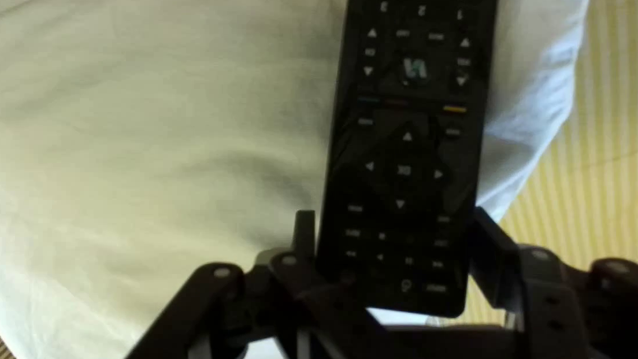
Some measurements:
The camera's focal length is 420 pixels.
Question: farther from camera: the surface at 607,74 than the surface at 248,127?
Answer: Yep.

Question: Which has the larger depth value, the surface at 310,343 or the surface at 183,111?
Answer: The surface at 183,111.

Question: The surface at 430,59 or the surface at 598,296, farther from camera?
Answer: The surface at 430,59.

Question: Give me the range from the camera to the surface at 299,61.
Answer: Roughly 188 millimetres.

